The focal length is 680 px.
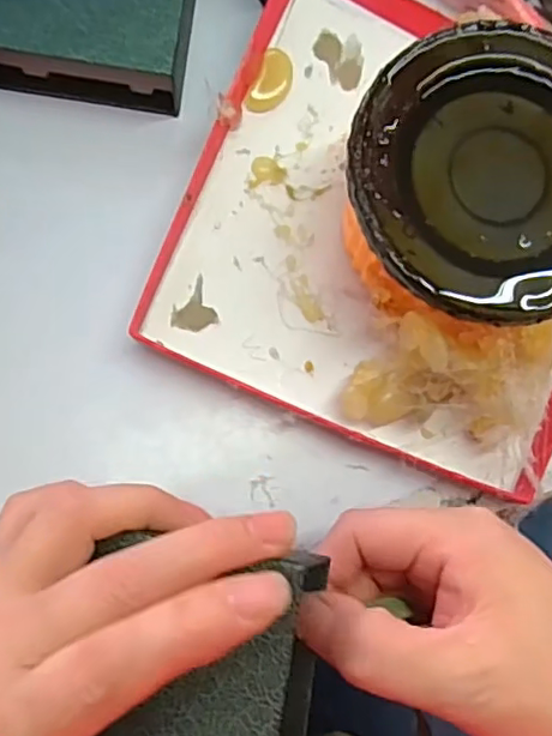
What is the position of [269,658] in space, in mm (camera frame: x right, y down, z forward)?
(-2, 83, 194)

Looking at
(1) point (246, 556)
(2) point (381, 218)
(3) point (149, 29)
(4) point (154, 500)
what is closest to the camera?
(1) point (246, 556)

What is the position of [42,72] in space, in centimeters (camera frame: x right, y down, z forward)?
(-11.4, -14.5, 33.6)

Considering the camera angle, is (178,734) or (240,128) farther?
(240,128)

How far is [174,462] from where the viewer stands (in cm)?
31.1

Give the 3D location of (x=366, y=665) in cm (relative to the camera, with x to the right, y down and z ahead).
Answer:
(2.7, 8.9, 20.2)

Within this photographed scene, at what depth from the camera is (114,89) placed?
33.9 cm

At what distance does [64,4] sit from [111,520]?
0.24 meters

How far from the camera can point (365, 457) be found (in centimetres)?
31.6

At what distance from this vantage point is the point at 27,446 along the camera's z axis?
0.32m

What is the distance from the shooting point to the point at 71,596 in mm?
187

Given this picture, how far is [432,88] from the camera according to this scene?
0.866 feet

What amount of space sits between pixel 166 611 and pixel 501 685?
4.03 inches

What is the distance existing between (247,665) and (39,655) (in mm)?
58

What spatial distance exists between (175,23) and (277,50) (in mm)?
49

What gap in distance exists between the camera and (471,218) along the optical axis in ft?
0.86

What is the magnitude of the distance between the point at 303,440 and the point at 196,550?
0.420ft

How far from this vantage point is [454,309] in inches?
10.00

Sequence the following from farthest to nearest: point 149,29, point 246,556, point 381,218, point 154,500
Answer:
point 149,29, point 381,218, point 154,500, point 246,556

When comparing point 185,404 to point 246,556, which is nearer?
point 246,556

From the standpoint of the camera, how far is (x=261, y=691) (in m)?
0.19

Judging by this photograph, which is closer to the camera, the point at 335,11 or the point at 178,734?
the point at 178,734

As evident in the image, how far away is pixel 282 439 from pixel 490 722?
149mm
